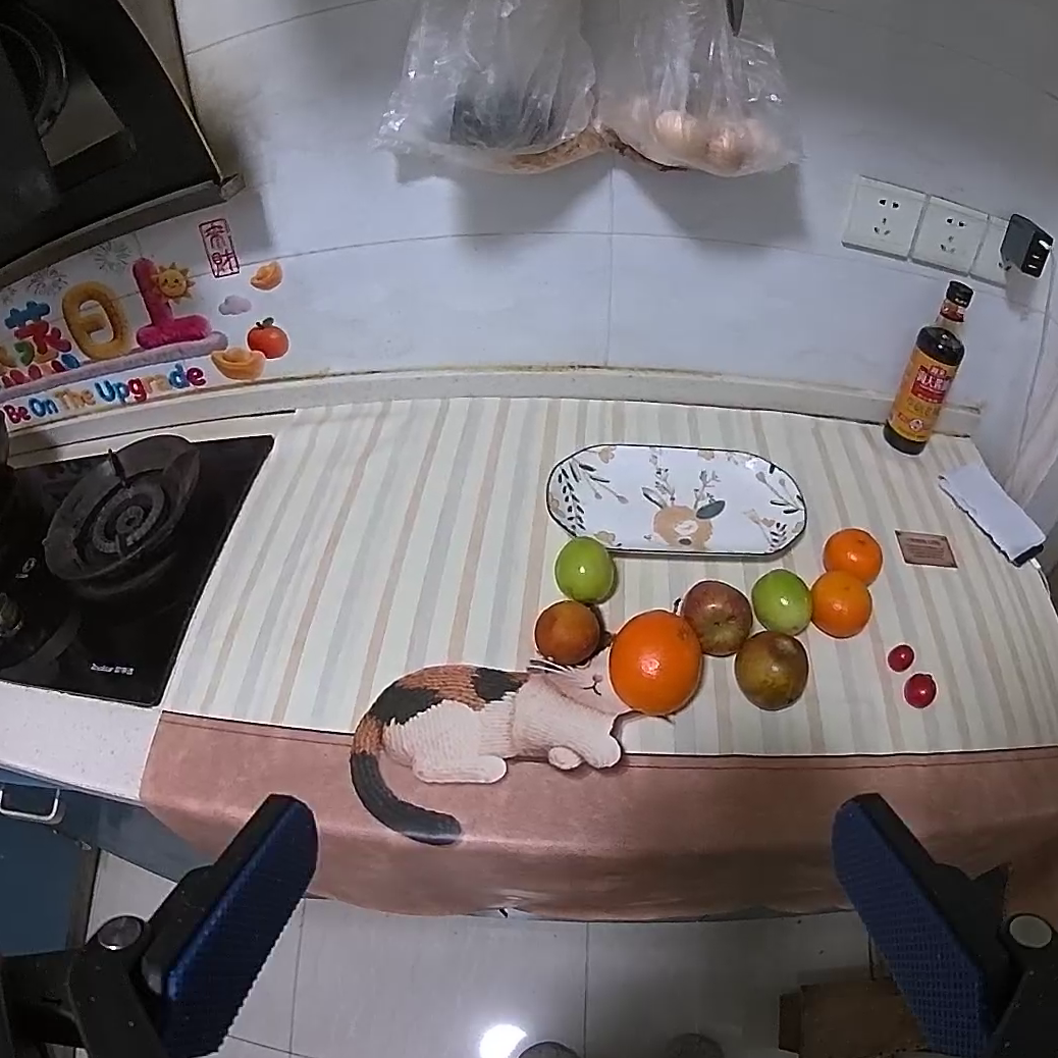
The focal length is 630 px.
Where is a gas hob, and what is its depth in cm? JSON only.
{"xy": [91, 566], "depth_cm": 59.7}
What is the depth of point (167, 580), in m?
0.612
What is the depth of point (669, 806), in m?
0.484
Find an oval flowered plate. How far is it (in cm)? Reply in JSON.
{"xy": [677, 501], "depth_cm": 66.7}
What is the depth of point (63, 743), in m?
0.495
